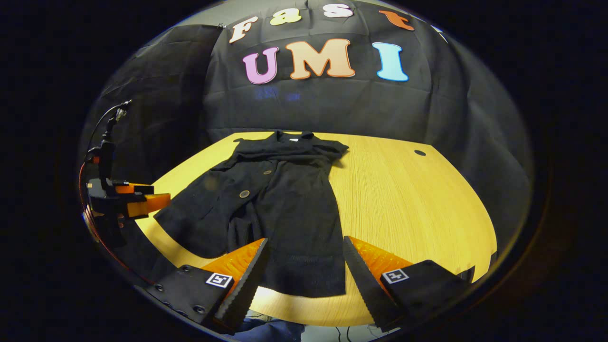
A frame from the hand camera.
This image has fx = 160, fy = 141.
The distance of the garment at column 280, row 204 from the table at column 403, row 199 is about 0.26 m.
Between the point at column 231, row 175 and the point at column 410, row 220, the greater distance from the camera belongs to the point at column 231, row 175.
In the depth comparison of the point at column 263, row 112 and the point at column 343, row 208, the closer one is the point at column 343, row 208.
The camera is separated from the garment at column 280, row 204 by 0.30 m.
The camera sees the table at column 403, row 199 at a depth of 0.28 m.
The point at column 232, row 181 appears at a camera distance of 0.37 m.
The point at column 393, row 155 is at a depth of 0.47 m.
